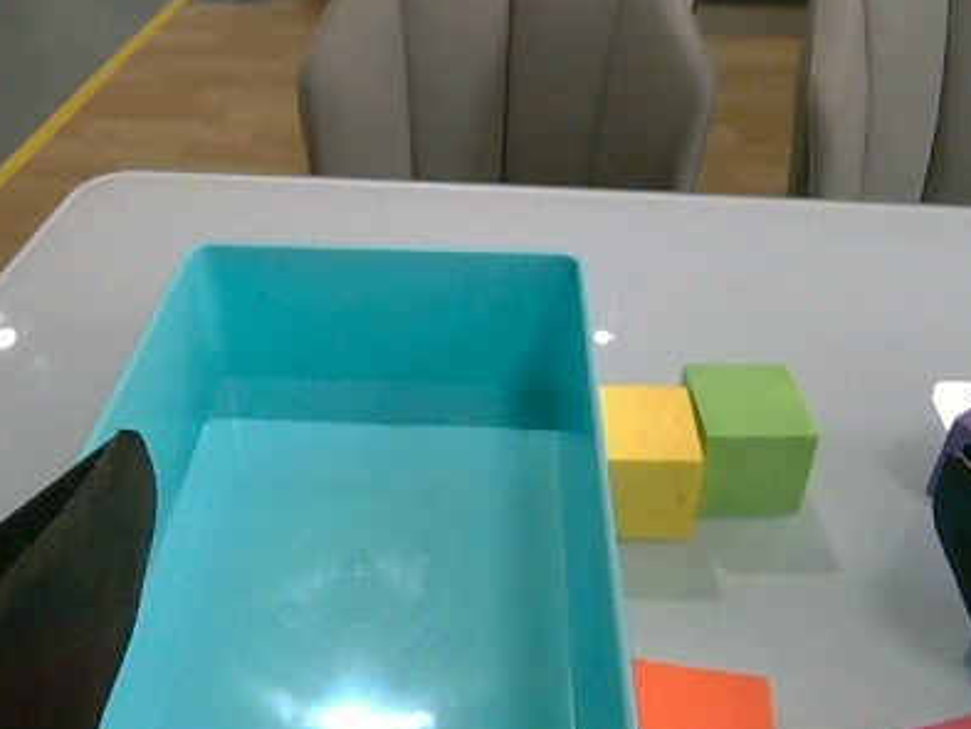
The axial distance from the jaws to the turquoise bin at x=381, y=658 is 24.3 centimeters.
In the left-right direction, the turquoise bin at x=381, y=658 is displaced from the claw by 4.1 centimeters left.
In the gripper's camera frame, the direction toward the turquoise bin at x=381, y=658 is down.
